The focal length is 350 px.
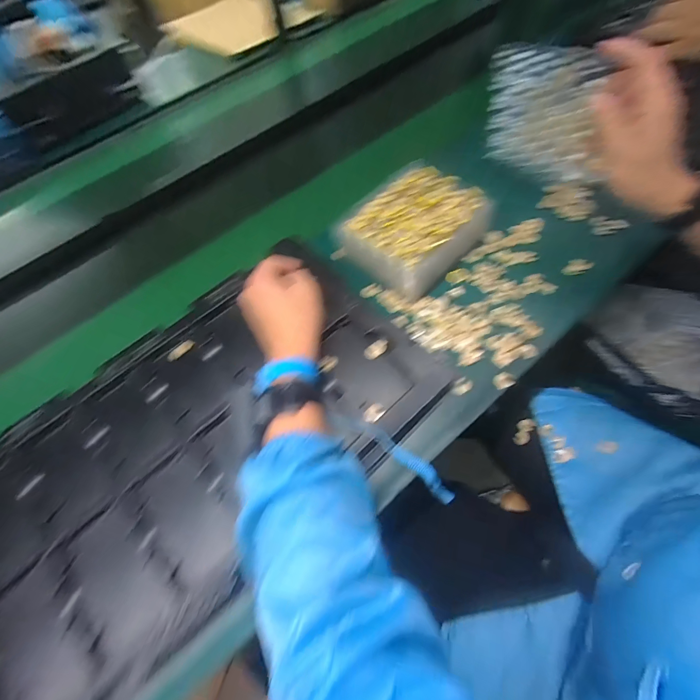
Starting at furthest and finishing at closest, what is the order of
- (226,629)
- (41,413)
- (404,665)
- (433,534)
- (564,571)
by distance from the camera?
1. (433,534)
2. (41,413)
3. (564,571)
4. (226,629)
5. (404,665)

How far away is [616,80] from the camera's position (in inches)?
14.53

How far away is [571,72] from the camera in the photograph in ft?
1.291

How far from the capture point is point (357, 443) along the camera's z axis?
37.9 centimetres

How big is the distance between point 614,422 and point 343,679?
0.488 m

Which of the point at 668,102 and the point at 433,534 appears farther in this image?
the point at 433,534

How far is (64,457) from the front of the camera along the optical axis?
415mm

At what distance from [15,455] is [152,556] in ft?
0.735

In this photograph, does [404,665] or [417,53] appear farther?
[417,53]

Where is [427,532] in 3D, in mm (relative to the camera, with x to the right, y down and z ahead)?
(117, 274, 529)

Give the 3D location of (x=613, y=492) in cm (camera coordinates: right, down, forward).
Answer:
(31.8, 17.1, 42.4)

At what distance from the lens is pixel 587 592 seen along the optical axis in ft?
1.214

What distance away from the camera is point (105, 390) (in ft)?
1.467

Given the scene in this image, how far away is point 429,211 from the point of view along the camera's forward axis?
0.466 m

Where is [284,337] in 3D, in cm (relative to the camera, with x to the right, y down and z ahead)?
(-7.5, -1.4, 40.1)

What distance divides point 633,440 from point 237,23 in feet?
3.964

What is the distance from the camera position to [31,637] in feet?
1.074

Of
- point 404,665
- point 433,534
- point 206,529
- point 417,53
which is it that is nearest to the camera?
point 404,665

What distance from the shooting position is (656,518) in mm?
376

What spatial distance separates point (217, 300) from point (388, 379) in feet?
0.874

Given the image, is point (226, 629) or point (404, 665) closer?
point (404, 665)

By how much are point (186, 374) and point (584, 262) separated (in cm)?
54.5

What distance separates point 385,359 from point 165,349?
0.968 feet
